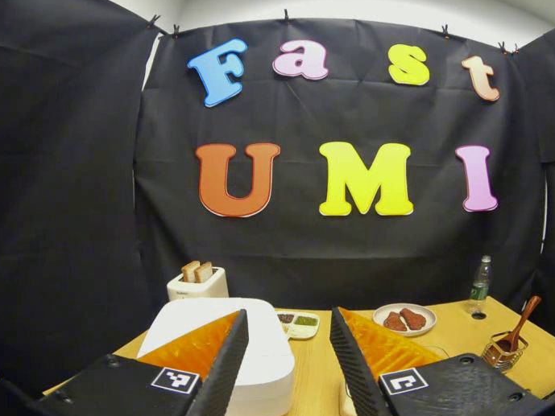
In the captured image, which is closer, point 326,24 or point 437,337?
point 437,337

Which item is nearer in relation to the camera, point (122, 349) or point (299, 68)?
point (122, 349)

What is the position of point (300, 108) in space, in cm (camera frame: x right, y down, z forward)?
(7.9, -40.7, 85.9)

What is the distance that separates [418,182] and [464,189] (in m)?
0.193

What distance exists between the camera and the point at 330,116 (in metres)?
0.844

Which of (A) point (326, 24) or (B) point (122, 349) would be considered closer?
(B) point (122, 349)

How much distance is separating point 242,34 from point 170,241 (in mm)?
1013

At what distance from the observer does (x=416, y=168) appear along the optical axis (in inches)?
31.63

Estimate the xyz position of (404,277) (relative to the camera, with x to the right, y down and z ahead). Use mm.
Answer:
(453, 290, 818)

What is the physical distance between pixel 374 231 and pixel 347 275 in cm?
20.0

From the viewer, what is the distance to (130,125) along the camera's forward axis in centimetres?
82.6

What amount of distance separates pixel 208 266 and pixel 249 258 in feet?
0.640

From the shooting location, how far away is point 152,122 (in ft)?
2.889

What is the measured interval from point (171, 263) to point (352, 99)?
3.160ft

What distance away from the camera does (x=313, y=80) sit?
84.1cm

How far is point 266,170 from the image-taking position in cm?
88.3

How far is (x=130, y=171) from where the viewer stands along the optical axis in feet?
2.798

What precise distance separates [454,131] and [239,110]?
0.817 meters

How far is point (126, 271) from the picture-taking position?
0.826 meters

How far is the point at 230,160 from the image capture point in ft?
2.944

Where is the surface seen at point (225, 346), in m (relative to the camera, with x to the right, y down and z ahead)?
(-0.024, 0.069, 0.097)
